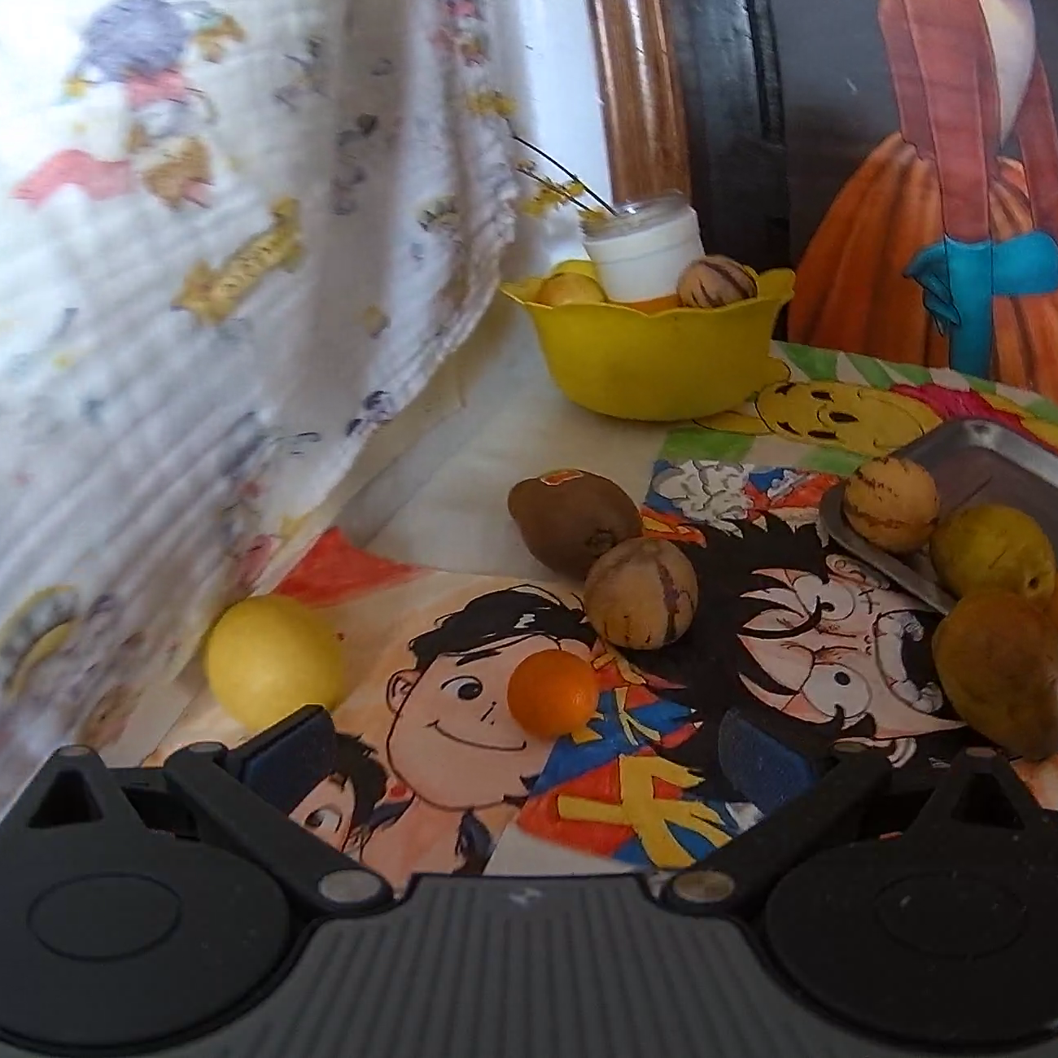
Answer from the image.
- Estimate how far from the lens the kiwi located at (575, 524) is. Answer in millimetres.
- 269 millimetres
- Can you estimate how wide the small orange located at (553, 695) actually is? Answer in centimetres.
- 3.3 centimetres
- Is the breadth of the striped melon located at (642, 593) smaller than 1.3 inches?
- no
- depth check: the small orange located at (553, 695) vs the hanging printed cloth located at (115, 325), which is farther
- the small orange
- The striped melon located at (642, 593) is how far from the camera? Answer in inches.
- 9.1 inches
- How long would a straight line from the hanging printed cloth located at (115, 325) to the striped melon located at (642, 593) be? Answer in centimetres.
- 20.7 centimetres
